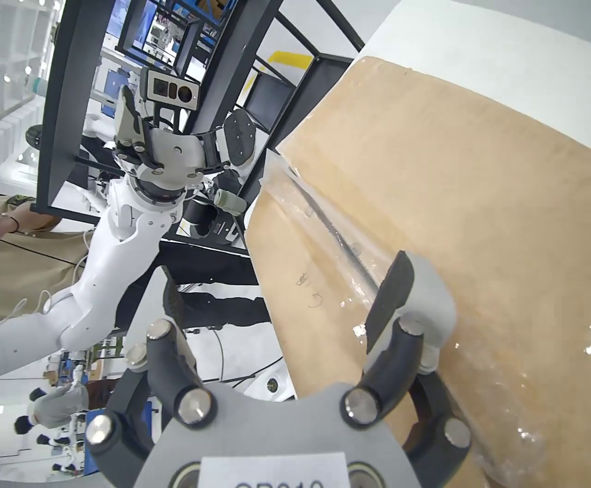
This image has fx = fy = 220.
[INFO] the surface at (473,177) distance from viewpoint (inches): 5
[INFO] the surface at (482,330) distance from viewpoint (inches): 4
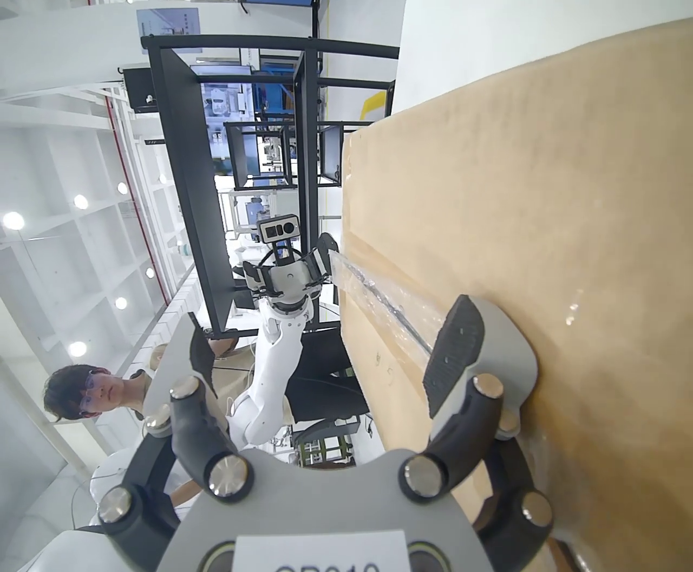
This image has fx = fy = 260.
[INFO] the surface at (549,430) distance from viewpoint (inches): 3
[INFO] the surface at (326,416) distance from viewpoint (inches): 35
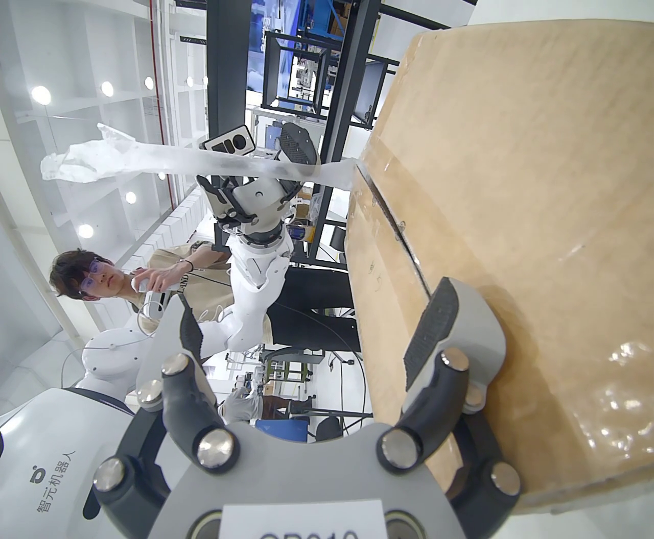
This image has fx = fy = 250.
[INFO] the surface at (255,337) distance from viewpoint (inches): 23
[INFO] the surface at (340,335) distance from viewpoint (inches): 38
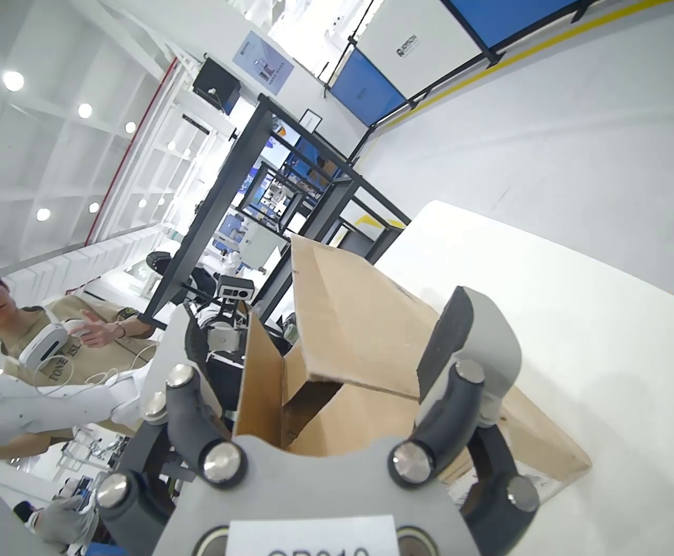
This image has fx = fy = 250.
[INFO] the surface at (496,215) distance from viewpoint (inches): 49
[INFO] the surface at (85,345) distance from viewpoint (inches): 31
